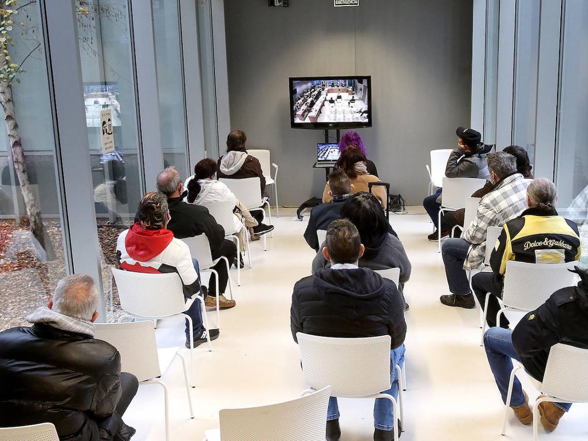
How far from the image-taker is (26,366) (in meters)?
2.46

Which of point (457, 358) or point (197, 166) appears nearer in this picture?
point (457, 358)

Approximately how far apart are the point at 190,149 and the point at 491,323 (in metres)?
4.55

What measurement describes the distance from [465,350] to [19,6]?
11.6 feet

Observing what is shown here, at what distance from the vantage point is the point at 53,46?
3984mm

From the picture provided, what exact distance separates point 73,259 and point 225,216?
70.0 inches

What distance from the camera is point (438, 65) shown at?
358 inches

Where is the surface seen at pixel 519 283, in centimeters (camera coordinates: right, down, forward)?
(134, 37, 380)

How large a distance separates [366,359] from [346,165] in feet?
11.0

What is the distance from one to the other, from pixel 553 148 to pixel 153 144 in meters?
3.68

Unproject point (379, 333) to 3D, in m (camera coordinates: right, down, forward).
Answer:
(0.40, 0.53, 3.00)

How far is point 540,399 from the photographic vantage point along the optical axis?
2.95 metres

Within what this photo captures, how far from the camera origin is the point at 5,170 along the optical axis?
350 cm

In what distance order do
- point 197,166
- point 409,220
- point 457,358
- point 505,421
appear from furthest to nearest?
point 409,220
point 197,166
point 457,358
point 505,421

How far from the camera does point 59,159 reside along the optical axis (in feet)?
13.4

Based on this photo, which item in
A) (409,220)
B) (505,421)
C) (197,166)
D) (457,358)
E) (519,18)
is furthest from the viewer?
(409,220)

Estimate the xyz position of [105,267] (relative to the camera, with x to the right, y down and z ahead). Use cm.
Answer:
(-138, 35, 481)

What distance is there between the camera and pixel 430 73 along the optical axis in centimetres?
913

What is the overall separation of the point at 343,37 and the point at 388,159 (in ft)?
6.07

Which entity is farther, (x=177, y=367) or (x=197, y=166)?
(x=197, y=166)

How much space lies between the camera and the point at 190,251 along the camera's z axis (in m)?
4.78

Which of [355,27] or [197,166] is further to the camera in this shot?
[355,27]

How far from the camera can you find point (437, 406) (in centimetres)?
372
